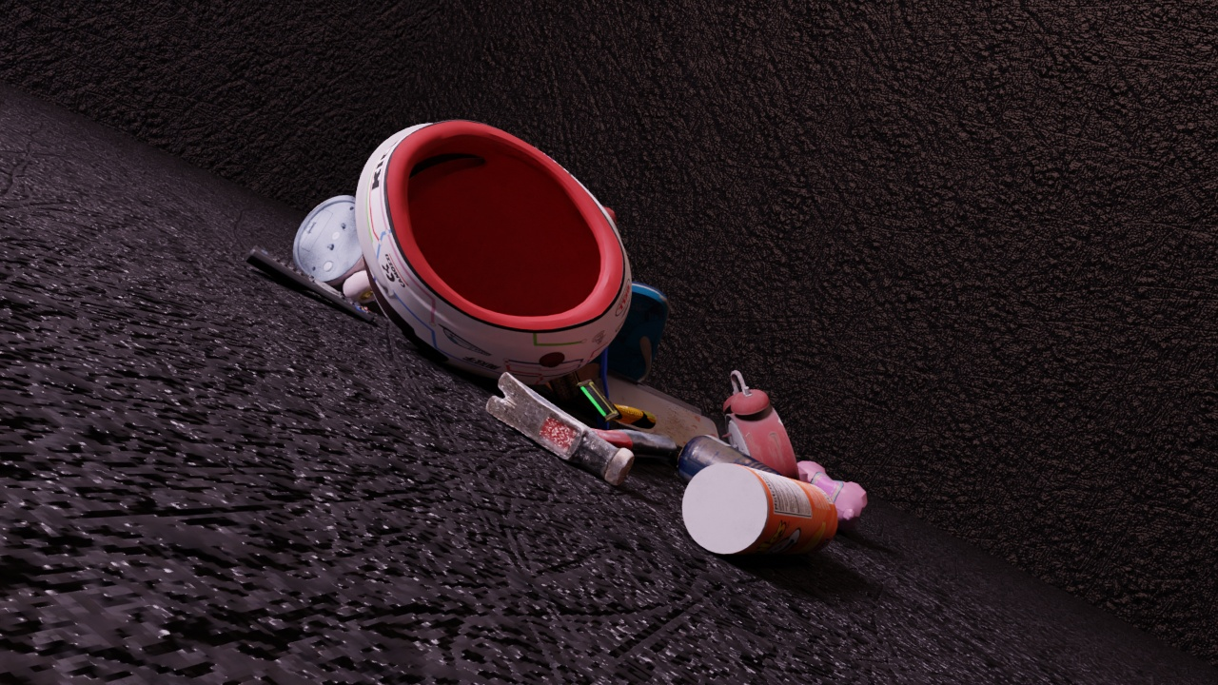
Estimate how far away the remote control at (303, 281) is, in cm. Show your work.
Edges: (248, 252), (375, 322)
Real span across the view ~ 15.4 cm
Apparent span = sqrt((375 - 248)**2 + (322 - 252)**2) = 145 px
Focal length ~ 870 px
Depth = focal length * real span / apparent span = 870 * 15.4 / 145 = 92.4 cm
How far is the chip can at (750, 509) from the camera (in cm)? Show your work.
Edges: (682, 510), (837, 511)
Real span across the view ~ 12.2 cm
Apparent span = sqrt((837 - 682)**2 + (511 - 510)**2) = 155 px
Depth = focal length * real span / apparent span = 870 * 12.2 / 155 = 68.5 cm
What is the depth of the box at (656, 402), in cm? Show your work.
Edges: (608, 389), (716, 436)
Real span across the view ~ 15.5 cm
Apparent span = sqrt((716 - 608)**2 + (436 - 389)**2) = 118 px
Depth = focal length * real span / apparent span = 870 * 15.5 / 118 = 114.3 cm
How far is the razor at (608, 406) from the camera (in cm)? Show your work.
Edges: (577, 383), (654, 426)
Real span across the view ~ 8.2 cm
Apparent span = sqrt((654 - 577)**2 + (426 - 383)**2) = 88 px
Depth = focal length * real span / apparent span = 870 * 8.2 / 88 = 81.1 cm
